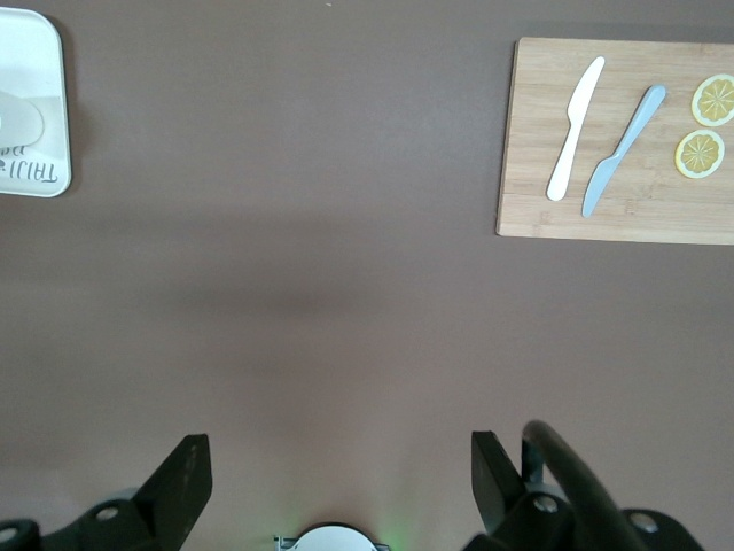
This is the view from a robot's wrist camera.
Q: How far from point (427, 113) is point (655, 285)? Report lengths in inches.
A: about 15.4 inches
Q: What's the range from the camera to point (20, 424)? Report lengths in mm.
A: about 672 millimetres
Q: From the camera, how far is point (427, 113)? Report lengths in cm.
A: about 55.6 centimetres
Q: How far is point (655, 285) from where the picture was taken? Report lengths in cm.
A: about 60.6 centimetres
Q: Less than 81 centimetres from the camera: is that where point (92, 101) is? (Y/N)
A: Y
